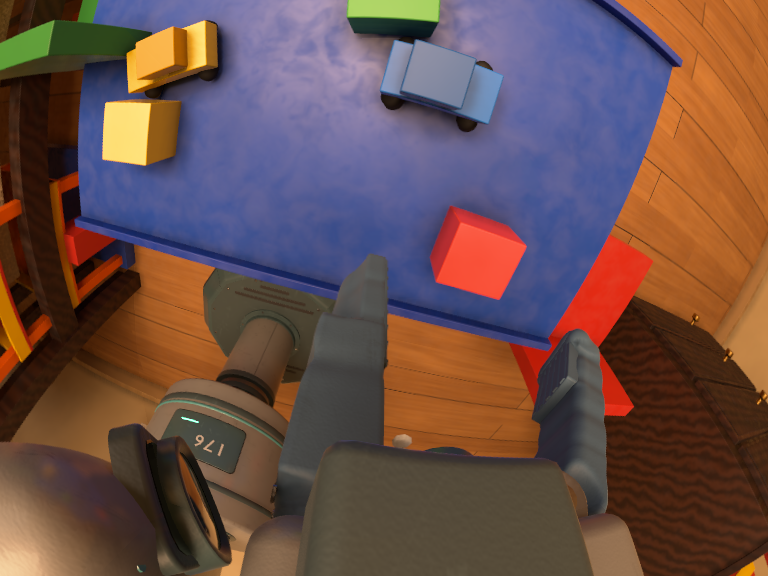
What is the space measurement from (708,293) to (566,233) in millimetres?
1587

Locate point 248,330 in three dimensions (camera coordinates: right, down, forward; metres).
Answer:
(-0.380, 0.119, 0.832)

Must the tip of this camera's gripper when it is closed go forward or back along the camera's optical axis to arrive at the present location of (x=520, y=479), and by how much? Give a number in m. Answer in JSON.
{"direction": "back", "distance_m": 0.121}

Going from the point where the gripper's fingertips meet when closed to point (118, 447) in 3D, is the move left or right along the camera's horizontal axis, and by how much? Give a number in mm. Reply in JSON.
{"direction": "left", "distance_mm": 33}

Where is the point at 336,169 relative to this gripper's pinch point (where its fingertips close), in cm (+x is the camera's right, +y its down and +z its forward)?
(-5.8, -14.8, 22.6)

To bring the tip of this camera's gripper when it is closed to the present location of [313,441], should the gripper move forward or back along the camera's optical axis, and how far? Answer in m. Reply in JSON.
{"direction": "back", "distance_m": 0.095}

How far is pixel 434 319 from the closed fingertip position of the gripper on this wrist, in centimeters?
32.9

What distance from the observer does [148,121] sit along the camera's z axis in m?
0.27

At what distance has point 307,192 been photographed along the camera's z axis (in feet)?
1.28

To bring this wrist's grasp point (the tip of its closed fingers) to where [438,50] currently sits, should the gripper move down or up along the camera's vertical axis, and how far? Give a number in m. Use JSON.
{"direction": "up", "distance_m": 0.215}

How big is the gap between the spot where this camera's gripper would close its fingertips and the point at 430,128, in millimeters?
281

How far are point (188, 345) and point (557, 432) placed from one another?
1.51 m

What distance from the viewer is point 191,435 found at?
1.412 feet

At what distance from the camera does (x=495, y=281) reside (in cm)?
37.5

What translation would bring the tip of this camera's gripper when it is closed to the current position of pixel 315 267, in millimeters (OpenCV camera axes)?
(-96, -29, 297)

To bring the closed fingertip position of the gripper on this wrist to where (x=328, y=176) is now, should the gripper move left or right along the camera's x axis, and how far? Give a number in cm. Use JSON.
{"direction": "left", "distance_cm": 6.8}

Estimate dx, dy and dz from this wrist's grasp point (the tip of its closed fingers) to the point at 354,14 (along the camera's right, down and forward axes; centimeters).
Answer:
(-2.7, -26.3, 7.5)

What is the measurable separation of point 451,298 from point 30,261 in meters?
1.09

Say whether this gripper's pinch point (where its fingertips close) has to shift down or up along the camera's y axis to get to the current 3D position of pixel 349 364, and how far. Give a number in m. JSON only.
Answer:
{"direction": "down", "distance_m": 0.020}

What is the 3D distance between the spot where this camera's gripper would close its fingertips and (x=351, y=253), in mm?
293
